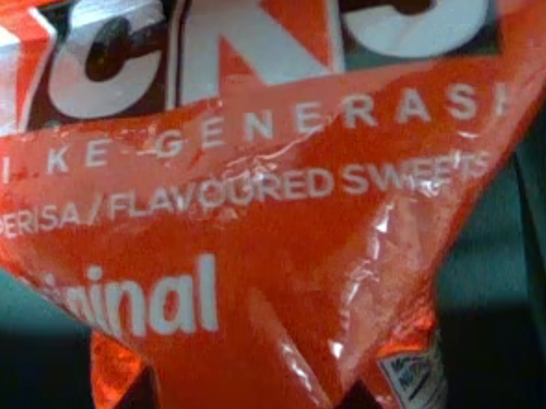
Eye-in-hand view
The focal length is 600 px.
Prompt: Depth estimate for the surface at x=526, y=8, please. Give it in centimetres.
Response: Around 8.2 cm

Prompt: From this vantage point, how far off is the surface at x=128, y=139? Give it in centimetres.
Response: Around 8.8 cm

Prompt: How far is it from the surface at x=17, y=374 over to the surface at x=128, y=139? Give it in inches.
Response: Around 5.6 in

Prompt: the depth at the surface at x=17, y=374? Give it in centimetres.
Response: Around 19.6 cm

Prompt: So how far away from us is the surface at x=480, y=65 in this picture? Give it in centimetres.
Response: Around 8.1 cm

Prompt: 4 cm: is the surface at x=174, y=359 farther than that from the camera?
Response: Yes

